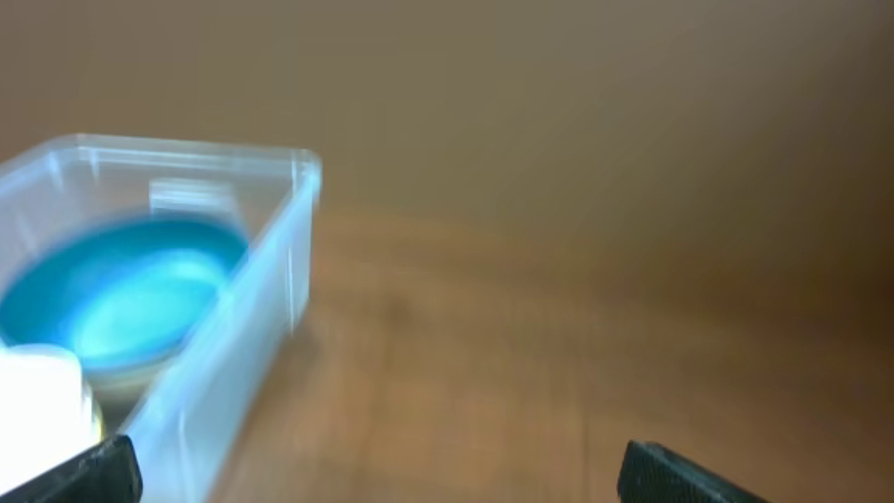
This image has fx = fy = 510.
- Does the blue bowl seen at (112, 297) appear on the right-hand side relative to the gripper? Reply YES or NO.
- NO
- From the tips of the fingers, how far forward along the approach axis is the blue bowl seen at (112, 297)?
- 0.339 m
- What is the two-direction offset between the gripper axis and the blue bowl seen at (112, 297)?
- left by 0.261 m, down by 0.137 m
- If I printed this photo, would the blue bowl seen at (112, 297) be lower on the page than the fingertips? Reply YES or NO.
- NO
